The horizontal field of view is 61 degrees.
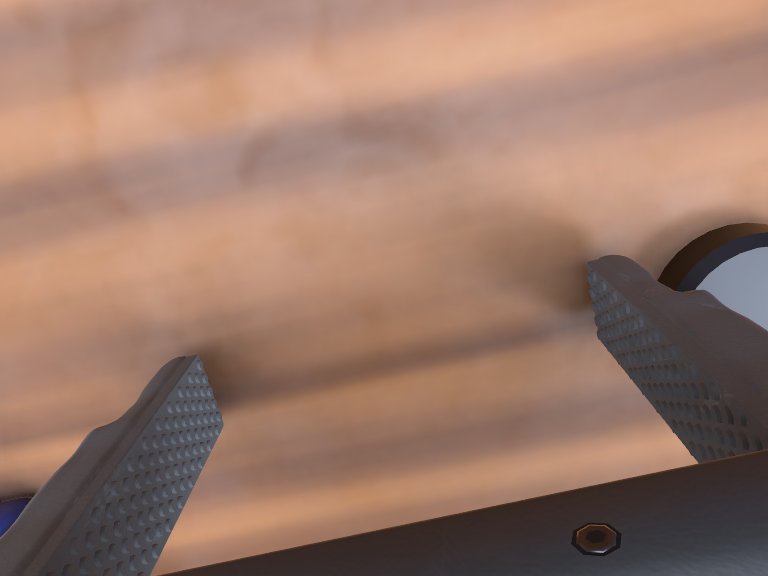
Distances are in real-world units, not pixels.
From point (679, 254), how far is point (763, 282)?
0.02 metres

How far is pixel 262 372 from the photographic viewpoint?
19.9 centimetres

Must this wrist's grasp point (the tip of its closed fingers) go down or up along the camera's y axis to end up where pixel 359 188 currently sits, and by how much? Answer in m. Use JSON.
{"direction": "up", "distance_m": 0.044}

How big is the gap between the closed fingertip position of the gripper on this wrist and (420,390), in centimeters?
2.2

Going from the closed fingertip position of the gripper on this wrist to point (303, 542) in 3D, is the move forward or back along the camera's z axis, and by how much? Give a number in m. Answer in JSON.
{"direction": "forward", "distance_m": 0.032}

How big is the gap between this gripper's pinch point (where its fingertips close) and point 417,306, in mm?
14

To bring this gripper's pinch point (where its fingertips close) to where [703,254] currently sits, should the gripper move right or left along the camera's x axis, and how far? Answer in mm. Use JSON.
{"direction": "right", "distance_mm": 82}

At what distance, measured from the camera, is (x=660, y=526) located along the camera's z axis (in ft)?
0.21

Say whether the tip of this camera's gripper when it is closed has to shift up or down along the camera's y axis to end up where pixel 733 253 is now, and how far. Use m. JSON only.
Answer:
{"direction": "up", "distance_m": 0.026}

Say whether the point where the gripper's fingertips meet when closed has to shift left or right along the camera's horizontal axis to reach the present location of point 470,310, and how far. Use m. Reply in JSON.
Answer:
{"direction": "right", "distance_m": 0.022}

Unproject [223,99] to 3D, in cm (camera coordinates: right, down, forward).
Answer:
(-4.3, -5.1, 17.5)

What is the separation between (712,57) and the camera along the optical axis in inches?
6.69

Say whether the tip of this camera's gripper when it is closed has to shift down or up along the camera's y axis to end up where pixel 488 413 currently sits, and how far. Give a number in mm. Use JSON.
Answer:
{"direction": "down", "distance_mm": 22}

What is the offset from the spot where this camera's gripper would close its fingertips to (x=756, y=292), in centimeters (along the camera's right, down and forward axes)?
(9.5, -1.5, -1.2)

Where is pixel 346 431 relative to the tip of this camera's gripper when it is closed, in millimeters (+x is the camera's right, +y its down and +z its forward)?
(-16, 28, 19)

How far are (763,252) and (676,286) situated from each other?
0.02 meters

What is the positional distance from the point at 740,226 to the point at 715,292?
22 millimetres

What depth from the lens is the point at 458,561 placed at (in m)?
0.07

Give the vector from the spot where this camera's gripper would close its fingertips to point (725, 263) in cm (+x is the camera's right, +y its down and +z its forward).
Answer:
(8.6, -2.3, -1.4)

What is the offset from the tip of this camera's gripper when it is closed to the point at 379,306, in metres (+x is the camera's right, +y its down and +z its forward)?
(-0.005, -0.011, 0.007)
